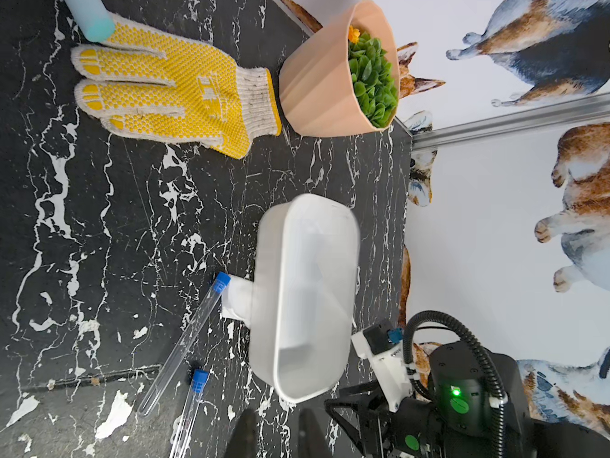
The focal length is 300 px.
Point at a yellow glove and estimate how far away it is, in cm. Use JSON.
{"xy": [193, 98], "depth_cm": 31.6}
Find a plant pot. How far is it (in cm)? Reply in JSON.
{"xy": [317, 93], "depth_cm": 36.8}
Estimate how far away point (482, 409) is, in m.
0.249
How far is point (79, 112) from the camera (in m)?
0.259
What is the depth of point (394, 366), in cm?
34.0
